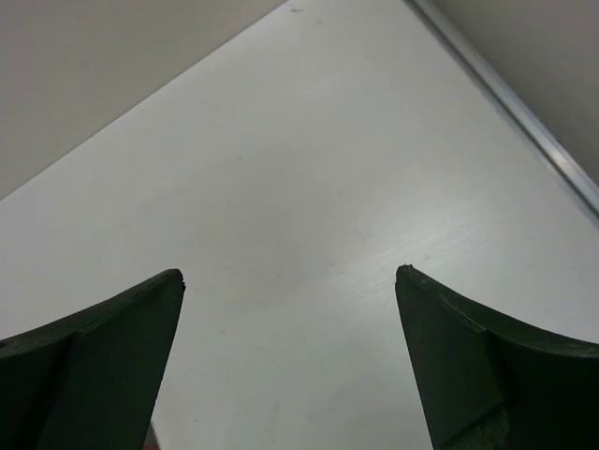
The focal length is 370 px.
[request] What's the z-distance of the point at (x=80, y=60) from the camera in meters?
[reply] approximately 0.432 metres
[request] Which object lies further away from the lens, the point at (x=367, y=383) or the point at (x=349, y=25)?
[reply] the point at (x=349, y=25)
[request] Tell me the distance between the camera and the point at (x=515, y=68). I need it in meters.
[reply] approximately 0.398 metres
